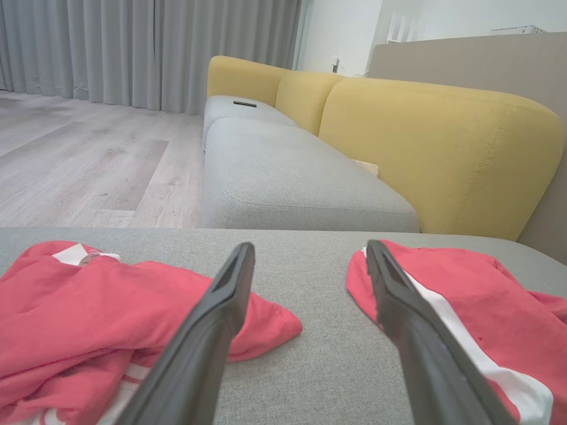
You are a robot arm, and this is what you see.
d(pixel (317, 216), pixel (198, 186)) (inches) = 40.2
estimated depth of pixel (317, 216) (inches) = 27.0
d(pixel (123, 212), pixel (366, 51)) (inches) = 66.4
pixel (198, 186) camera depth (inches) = 61.1
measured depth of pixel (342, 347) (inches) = 9.9
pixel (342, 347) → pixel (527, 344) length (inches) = 6.7
